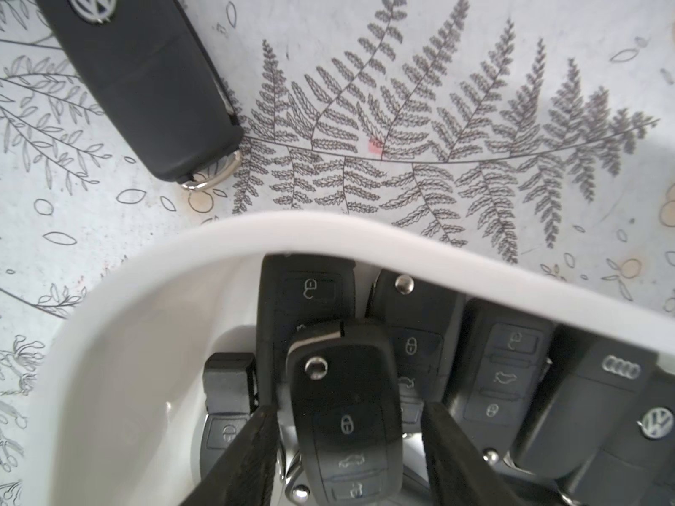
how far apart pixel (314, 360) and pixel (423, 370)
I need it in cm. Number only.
4.2

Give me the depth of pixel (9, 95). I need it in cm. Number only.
9.8

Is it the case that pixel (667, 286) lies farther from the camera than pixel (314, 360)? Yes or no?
Yes.

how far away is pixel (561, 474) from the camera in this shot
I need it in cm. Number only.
11.3

